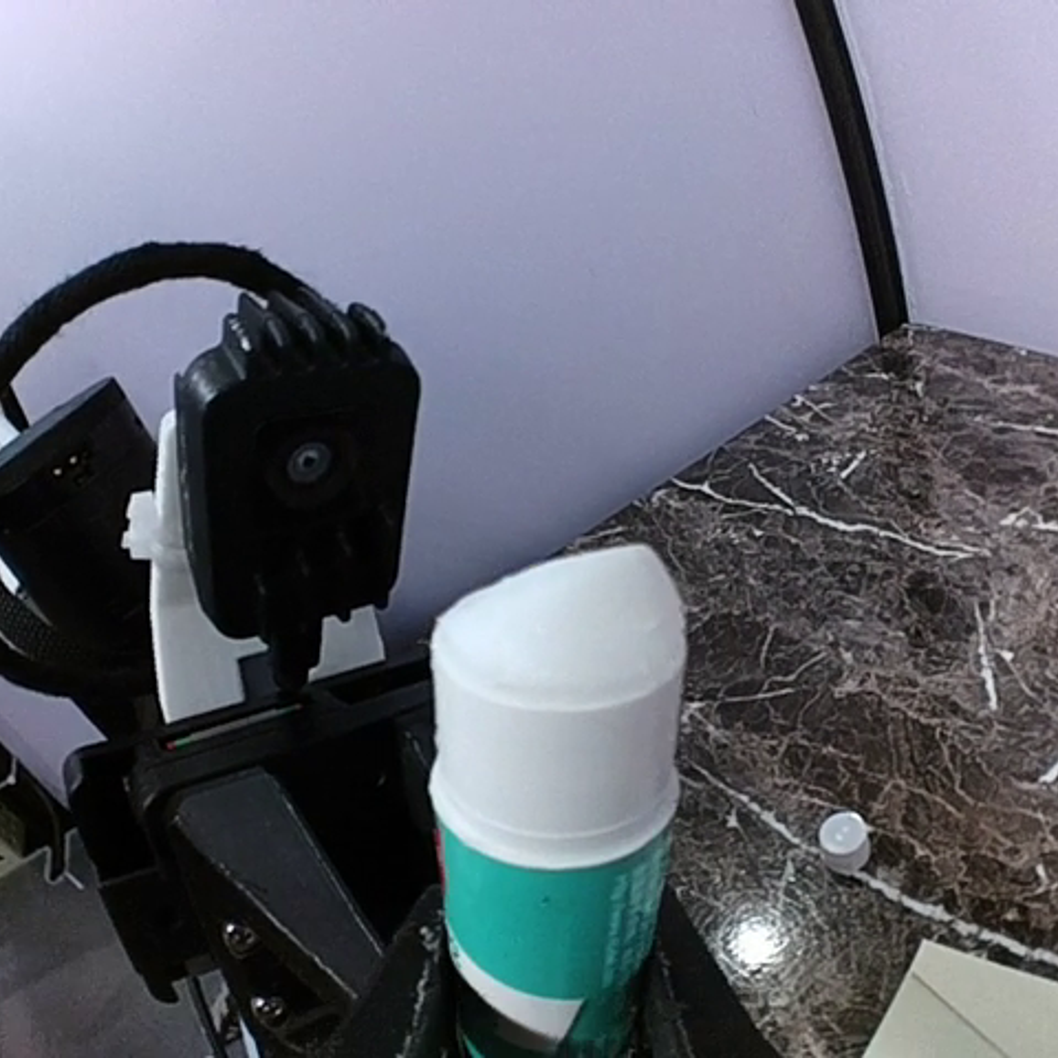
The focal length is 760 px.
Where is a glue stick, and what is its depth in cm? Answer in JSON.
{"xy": [556, 662], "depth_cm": 5.6}
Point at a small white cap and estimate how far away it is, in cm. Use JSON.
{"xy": [845, 849], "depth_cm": 31.3}
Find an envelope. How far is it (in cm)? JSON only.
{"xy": [957, 1008], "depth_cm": 24.3}
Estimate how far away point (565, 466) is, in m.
0.674
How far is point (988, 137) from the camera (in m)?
0.553
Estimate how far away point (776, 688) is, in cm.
43.5
